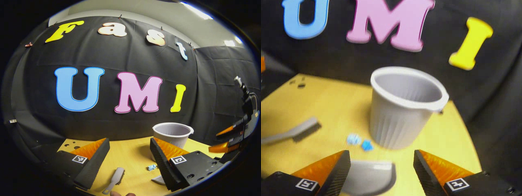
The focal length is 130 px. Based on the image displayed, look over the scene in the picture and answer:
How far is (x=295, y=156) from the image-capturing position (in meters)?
0.316

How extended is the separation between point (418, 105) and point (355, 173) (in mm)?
306

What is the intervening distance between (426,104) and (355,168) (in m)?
0.312

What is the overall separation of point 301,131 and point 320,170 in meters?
0.396

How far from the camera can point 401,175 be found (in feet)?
1.203

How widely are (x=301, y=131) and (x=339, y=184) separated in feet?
1.324

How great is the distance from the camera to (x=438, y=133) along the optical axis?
56.0 centimetres

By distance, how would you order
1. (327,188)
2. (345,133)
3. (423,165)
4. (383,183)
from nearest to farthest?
(327,188) < (423,165) < (383,183) < (345,133)

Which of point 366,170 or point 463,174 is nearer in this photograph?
point 463,174

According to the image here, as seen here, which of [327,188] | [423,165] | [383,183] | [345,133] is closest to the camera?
[327,188]

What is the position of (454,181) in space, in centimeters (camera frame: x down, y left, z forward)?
(6.7, -4.7, 6.8)

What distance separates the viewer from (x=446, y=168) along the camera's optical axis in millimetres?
94

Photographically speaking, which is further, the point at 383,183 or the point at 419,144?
the point at 419,144

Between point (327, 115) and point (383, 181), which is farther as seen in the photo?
point (327, 115)

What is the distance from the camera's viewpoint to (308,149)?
36.0 cm

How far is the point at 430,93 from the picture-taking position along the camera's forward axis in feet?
1.387

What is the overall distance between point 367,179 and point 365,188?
38 mm

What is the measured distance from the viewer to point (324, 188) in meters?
0.060

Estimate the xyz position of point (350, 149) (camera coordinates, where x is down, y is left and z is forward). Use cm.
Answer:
(20.9, 14.3, 41.9)

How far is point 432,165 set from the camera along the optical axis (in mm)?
104

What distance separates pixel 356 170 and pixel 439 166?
0.346 meters

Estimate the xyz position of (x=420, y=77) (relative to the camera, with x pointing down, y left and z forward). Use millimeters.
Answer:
(-79, -100, 440)

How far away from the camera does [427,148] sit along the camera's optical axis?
18.88 inches
